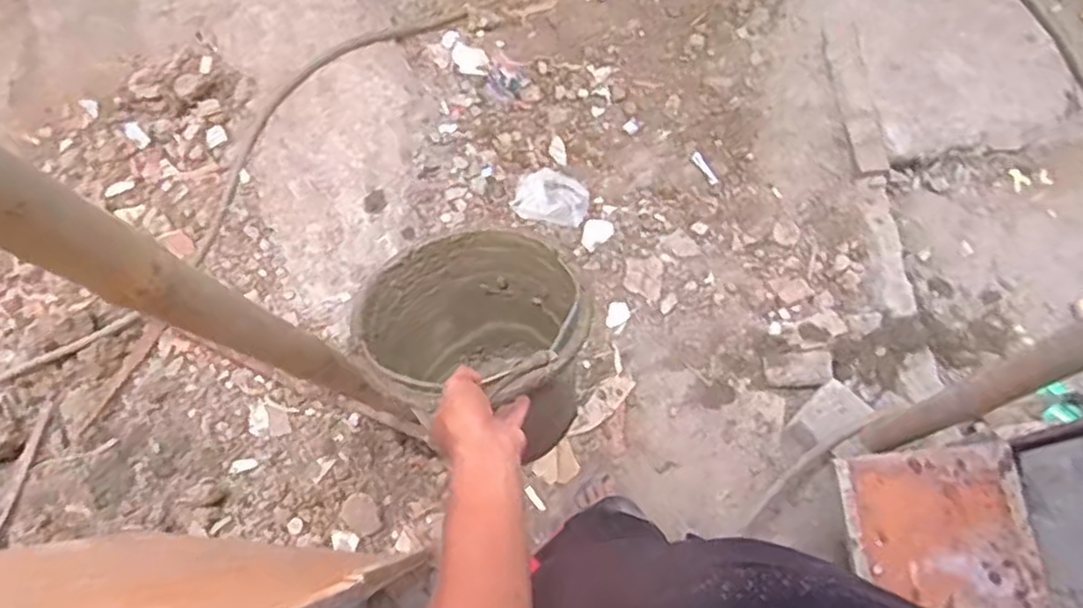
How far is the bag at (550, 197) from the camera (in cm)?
176.3
